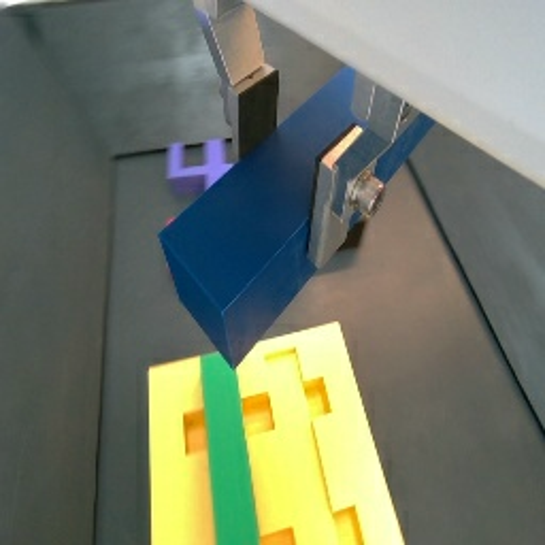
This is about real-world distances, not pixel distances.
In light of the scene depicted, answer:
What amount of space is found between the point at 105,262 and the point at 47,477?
23.4 centimetres

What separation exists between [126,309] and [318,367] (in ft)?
0.908

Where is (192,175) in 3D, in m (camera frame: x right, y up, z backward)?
(-0.123, 0.125, -0.558)

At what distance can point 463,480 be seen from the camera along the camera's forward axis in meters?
0.385

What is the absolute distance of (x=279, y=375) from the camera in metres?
0.388

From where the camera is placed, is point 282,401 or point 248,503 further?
point 282,401

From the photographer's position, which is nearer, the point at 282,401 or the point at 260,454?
the point at 260,454

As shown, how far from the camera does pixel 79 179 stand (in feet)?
1.700

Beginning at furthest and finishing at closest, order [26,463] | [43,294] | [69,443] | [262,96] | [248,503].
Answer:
1. [43,294]
2. [69,443]
3. [26,463]
4. [248,503]
5. [262,96]

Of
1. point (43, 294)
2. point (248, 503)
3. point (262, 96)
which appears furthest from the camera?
point (43, 294)

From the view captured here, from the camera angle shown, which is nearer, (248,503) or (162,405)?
(248,503)

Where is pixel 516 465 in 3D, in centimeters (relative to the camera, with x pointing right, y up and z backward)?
(29.8, -17.0, -39.4)

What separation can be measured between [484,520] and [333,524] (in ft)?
0.604

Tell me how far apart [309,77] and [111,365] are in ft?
1.677

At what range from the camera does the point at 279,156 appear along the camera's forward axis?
0.165 meters

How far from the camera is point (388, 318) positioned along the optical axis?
47.8 centimetres

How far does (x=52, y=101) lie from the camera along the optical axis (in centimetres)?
53.7

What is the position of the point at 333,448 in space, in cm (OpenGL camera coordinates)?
(7.0, -13.5, -34.6)

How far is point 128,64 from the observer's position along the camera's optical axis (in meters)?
0.586

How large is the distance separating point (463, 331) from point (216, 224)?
1.478 ft

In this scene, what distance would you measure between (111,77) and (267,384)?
1.627 ft

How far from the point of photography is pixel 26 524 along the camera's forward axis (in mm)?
306

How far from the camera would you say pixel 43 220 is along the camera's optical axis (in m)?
0.440
